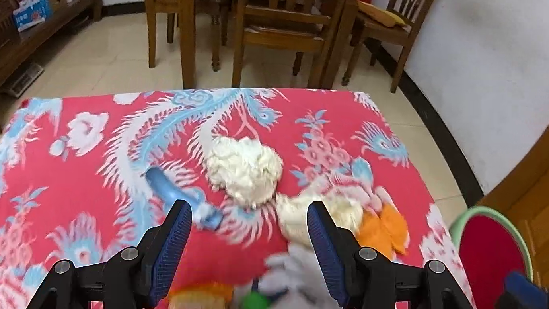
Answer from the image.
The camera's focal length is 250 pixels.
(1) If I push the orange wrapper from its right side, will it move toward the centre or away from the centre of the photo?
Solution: toward the centre
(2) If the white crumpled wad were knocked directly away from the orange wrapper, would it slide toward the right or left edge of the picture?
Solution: left
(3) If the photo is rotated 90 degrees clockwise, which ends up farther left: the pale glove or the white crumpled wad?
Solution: the pale glove
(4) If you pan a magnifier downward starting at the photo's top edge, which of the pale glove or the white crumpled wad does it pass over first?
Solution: the white crumpled wad
